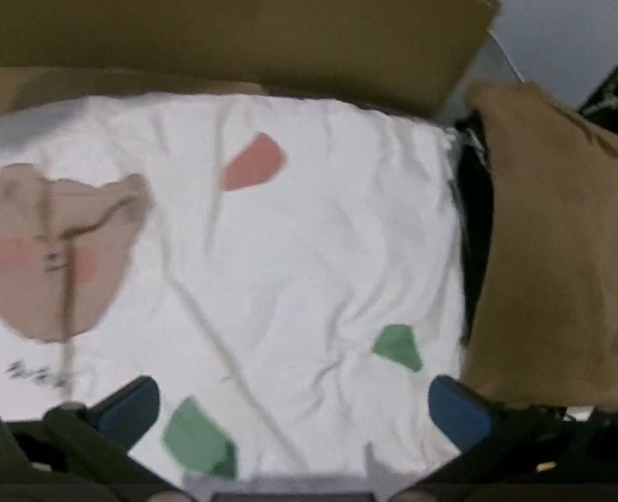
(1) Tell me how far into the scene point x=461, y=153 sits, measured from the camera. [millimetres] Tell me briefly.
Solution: It's about 422 mm away.
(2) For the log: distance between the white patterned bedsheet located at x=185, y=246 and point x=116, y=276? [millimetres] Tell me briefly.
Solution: About 67 mm apart.
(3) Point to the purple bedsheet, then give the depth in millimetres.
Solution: I can't find the purple bedsheet in this picture.
